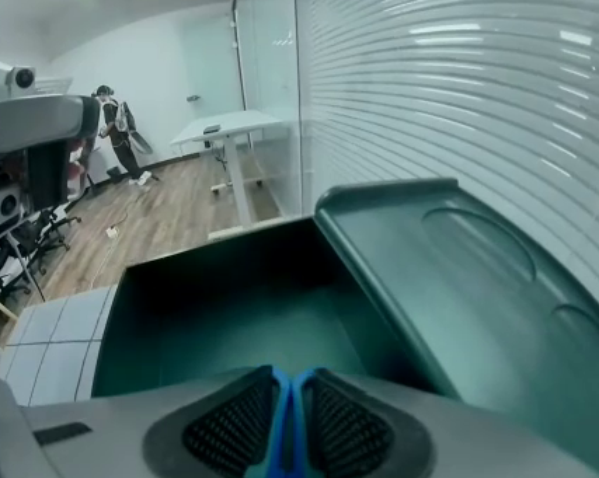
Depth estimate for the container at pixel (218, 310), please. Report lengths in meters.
Around 0.15 m
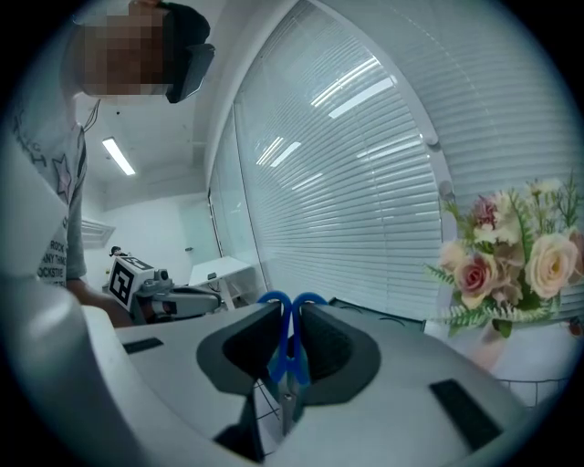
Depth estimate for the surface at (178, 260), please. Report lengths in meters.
Around 2.83 m
